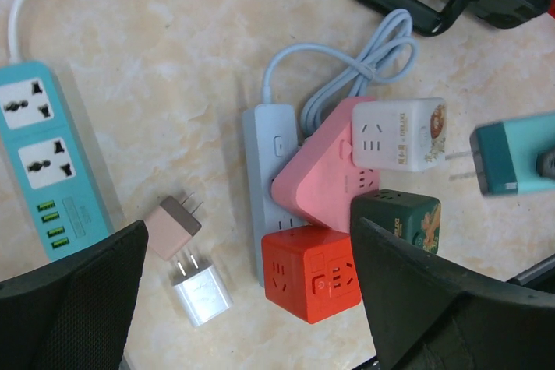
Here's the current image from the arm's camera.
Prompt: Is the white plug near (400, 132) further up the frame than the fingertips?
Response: Yes.

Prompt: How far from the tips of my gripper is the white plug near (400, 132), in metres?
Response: 0.167m.

